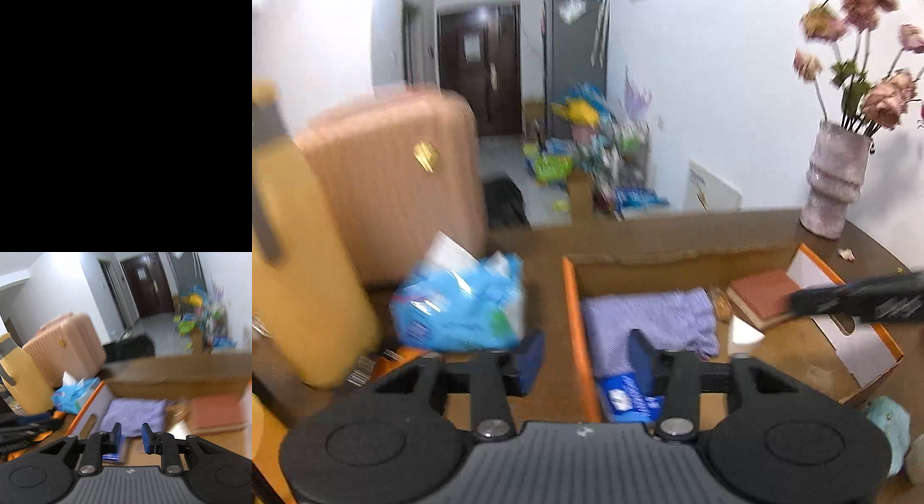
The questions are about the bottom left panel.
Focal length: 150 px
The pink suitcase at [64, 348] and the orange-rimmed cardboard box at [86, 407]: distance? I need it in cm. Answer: It comes to 23.2 cm.
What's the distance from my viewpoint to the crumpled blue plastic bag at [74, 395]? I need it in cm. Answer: It's roughly 37.3 cm from the lens.
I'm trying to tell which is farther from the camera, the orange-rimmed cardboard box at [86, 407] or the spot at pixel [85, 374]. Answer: Looks like the spot at pixel [85, 374].
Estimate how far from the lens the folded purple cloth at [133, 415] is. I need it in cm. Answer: It's roughly 27.7 cm from the lens.
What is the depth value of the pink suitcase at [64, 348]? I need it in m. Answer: Close to 0.423 m.
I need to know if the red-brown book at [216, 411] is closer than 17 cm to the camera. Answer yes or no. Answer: no
